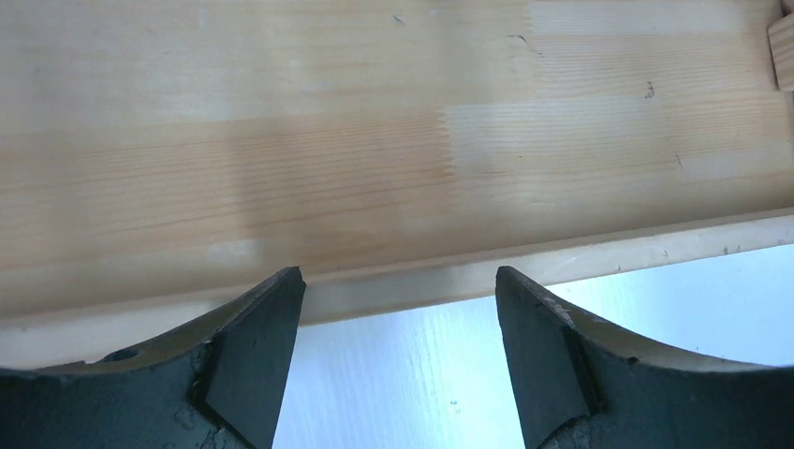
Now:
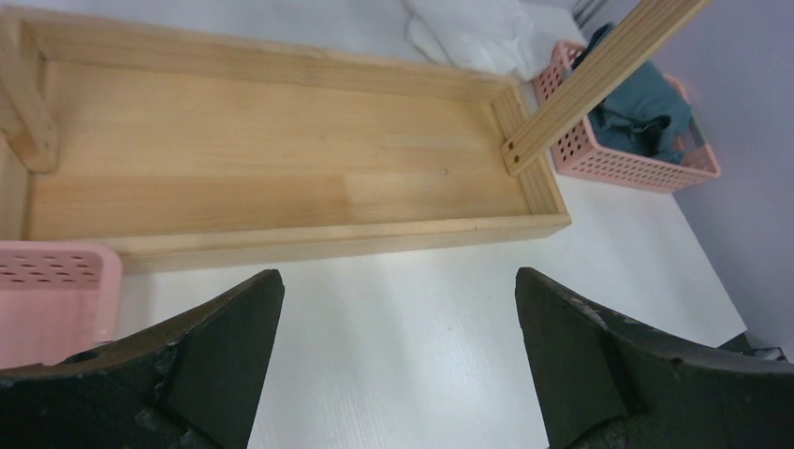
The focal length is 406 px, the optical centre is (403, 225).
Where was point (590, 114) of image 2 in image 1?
out of view
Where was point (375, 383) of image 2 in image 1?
out of view
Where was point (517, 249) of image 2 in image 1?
[763, 250]
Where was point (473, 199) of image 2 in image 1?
[696, 151]
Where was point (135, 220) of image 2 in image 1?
[15, 235]
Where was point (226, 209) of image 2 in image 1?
[198, 200]
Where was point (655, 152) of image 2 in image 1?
out of view
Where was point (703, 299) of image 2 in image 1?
out of view
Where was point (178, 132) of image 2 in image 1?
[86, 22]
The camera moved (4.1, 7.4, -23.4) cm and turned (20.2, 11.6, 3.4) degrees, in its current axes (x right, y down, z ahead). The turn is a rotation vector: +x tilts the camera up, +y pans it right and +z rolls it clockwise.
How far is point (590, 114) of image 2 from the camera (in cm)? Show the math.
Match in image 1: out of view, so can't triangulate
Estimated depth ≈ 61.4 cm
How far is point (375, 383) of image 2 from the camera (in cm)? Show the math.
Match in image 1: out of view, so can't triangulate
Estimated depth ≈ 38.9 cm
